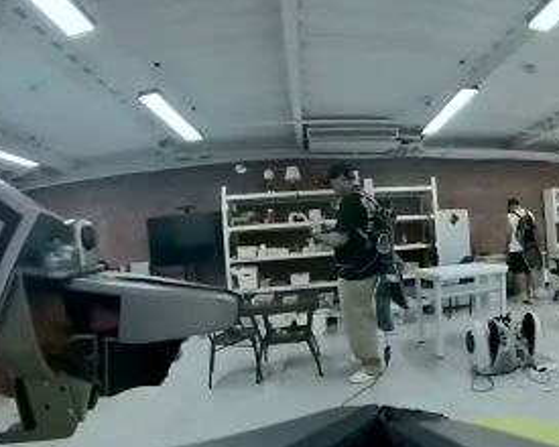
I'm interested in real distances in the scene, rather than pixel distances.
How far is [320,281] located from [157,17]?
3562mm

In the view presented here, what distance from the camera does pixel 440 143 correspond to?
453.2 cm

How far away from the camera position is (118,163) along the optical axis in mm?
5313

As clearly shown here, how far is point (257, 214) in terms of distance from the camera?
4634 mm

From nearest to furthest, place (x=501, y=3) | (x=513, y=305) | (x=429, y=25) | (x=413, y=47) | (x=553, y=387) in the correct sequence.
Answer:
(x=553, y=387)
(x=501, y=3)
(x=429, y=25)
(x=413, y=47)
(x=513, y=305)

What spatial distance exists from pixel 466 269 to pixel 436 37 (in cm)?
225.1

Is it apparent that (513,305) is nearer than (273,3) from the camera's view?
No

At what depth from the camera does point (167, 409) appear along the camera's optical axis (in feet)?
7.09

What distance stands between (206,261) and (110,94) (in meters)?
2.52

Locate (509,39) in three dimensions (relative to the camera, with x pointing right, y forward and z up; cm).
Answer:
(193.7, 203.5, 176.1)

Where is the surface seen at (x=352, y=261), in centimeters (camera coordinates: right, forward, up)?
(53.4, 221.9, -27.9)

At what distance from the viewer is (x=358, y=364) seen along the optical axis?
2.54m

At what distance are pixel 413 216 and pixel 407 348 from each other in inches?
86.68

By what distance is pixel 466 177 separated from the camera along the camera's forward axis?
437.1cm

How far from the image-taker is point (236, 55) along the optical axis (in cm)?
285.0

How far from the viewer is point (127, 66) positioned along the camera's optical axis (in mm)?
2878

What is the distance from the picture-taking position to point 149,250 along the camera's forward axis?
188.34 inches

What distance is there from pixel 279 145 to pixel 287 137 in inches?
7.18

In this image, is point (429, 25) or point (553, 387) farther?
point (429, 25)

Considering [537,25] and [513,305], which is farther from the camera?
[513,305]

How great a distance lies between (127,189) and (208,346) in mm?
3125

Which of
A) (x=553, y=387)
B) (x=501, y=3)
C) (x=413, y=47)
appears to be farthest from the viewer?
(x=413, y=47)

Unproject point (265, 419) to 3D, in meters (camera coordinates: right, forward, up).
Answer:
(-0.158, 1.865, -1.296)
